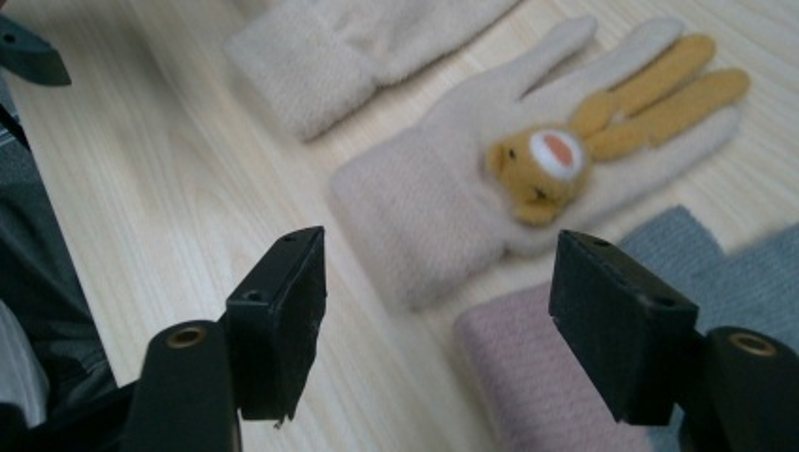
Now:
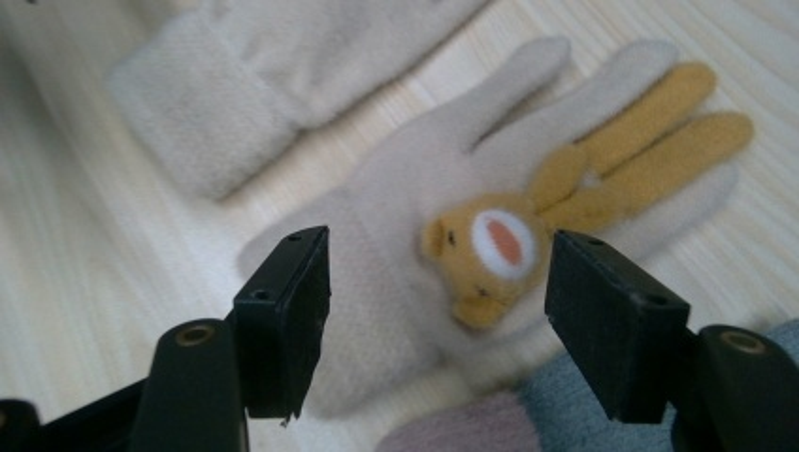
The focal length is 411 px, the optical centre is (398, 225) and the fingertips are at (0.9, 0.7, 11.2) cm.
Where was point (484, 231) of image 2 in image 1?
[541, 142]
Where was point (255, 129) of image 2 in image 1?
[344, 80]
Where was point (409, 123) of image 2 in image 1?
[467, 80]
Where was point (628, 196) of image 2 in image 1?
[652, 130]
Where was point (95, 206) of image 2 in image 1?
[201, 148]
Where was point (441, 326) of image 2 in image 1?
[505, 226]
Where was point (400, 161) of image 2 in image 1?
[463, 106]
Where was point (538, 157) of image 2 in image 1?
[576, 101]
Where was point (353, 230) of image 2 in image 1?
[427, 155]
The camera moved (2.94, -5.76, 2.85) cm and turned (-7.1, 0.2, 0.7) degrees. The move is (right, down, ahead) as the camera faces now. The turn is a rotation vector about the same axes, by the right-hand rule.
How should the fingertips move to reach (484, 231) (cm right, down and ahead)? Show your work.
In image 1: (541, 142)
Lens distortion: small
Corrected for the turn = (541, 142) rotated by (7.1, -0.2, -0.7) degrees = (543, 86)
Parallax in y = 86 - 231 = -145 px
Pixels from centre = 86 - 225 = -139 px
Depth = (focal length * move down - pixels from centre * move ahead) / parallax = (411 * (-5.76) - (-139) * 2.85) / (-145) = (-2367.36 - (-396.15)) / (-145) = -1971.21 / (-145) = 13.6 cm
Right of the camera = (x - centre x) * depth / focal length = (484 - 398) * 13.6 / 411 = 2.8 cm
Down from the camera = (y - centre y) * depth / focal length = (231 - 225) * 13.6 / 411 = 0.2 cm
From the fingertips = (right, down, depth) - fingertips = (2.8, 0.2, 13.6) - (0.9, 0.7, 11.2) = (1.9, -0.5, 2.4) cm
Would closing now pinch that exact spot? no
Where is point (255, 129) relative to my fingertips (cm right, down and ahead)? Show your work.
In image 1: (344, 80)
Lens distortion: small
Corrected for the turn = (344, 80) rotated by (7.1, -0.2, -0.7) degrees = (337, 20)
Parallax in y = 20 - 129 = -109 px
Pixels from centre = 20 - 225 = -205 px
Depth = (focal length * move down - pixels from centre * move ahead) / parallax = (411 * (-5.76) - (-205) * 2.85) / (-109) = (-2367.36 - (-584.25)) / (-109) = -1783.11 / (-109) = 16.4 cm
Right of the camera = (x - centre x) * depth / focal length = (255 - 398) * 16.4 / 411 = -5.7 cm
Down from the camera = (y - centre y) * depth / focal length = (129 - 225) * 16.4 / 411 = -3.8 cm
From the fingertips = (right, down, depth) - fingertips = (-5.7, -3.8, 16.4) - (0.9, 0.7, 11.2) = (-6.6, -4.5, 5.2) cm
Would closing now pinch that exact spot? no
